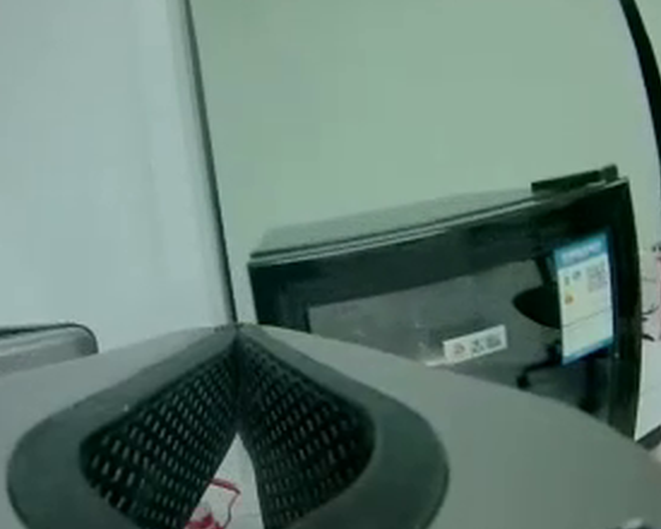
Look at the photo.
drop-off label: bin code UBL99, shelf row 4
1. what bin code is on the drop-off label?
the bin code is UBL99.
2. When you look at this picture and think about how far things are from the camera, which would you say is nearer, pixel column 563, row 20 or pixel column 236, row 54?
Pixel column 236, row 54.
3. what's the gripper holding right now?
nothing
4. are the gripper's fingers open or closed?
closed, tips together
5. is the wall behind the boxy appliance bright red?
no, it's pale green
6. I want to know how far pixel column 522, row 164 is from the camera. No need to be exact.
45 inches.
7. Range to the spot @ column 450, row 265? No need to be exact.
13 inches.
